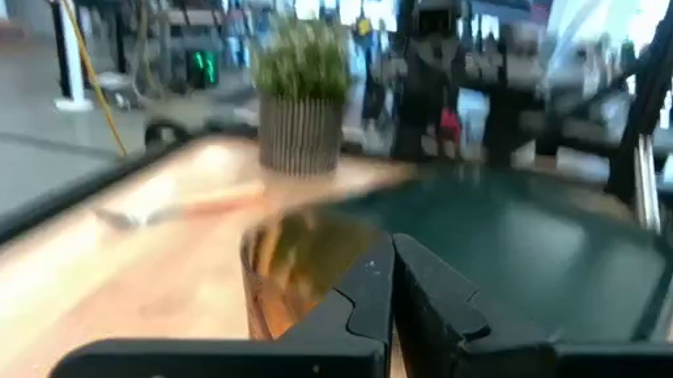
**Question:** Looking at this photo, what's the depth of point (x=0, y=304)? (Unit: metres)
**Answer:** Approx. 0.34 m

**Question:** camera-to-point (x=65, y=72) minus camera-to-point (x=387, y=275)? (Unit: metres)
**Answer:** Approx. 3.91 m

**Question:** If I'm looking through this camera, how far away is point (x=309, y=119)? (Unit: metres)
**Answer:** Approx. 0.62 m

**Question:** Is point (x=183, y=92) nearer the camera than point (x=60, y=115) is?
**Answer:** No

